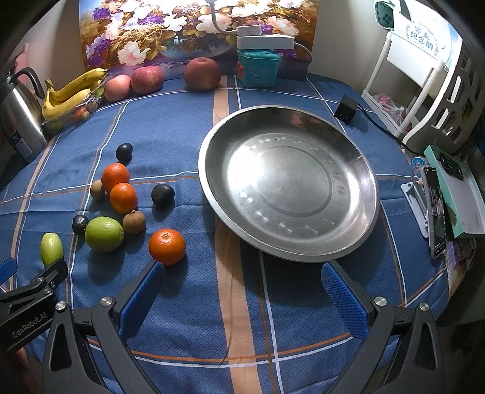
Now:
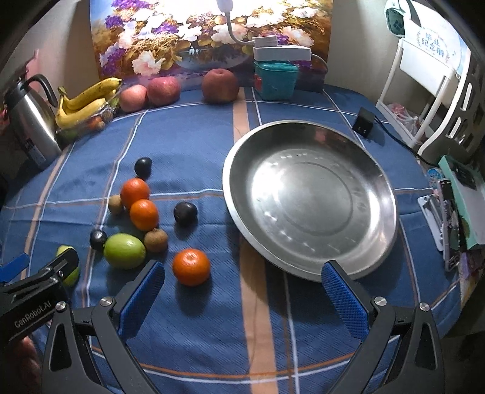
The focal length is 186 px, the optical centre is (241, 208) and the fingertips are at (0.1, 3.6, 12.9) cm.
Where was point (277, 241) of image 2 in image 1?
[253, 221]
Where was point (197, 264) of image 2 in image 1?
[172, 243]
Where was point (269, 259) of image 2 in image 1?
[245, 239]
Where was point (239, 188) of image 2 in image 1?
[215, 171]
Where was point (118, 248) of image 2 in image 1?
[98, 230]
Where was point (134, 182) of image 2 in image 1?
[114, 167]
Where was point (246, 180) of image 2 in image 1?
[223, 163]
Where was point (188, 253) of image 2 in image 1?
[163, 232]
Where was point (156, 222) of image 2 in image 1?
[134, 204]
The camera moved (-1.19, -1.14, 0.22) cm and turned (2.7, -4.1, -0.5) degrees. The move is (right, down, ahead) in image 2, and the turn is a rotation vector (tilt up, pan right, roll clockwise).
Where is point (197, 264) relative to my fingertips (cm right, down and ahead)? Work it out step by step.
Match in image 1: (172, 243)
Lens distortion: too large to triangulate
Depth ≈ 15.5 cm
Right of the camera ≈ -3.9 cm
Down from the camera ≈ 4.9 cm
From the fingertips = (right, down, depth) - fingertips = (-3.9, 4.9, 15.5) - (0.1, 3.6, 12.9) = (-4.0, 1.3, 2.6) cm
If I closed now, would that point be between the fingertips? no
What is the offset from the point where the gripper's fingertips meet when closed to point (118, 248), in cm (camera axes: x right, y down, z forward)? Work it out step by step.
Match in image 1: (98, 230)
Lens distortion: too large to triangulate
Depth ≈ 15.1 cm
Right of the camera ≈ -12.1 cm
Down from the camera ≈ 3.9 cm
From the fingertips = (right, down, depth) - fingertips = (-12.1, 3.9, 15.1) - (0.1, 3.6, 12.9) = (-12.2, 0.3, 2.2) cm
If I closed now, would that point be between the fingertips? no
